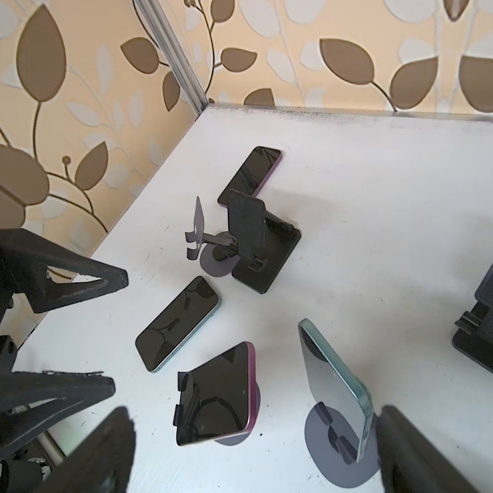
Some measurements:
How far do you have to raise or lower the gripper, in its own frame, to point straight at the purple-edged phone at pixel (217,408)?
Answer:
7.1 inches down.
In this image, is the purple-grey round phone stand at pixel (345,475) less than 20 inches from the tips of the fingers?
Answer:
Yes.
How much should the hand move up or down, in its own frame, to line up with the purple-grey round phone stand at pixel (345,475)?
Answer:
10.3 inches down.
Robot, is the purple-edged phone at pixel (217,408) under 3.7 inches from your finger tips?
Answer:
No.
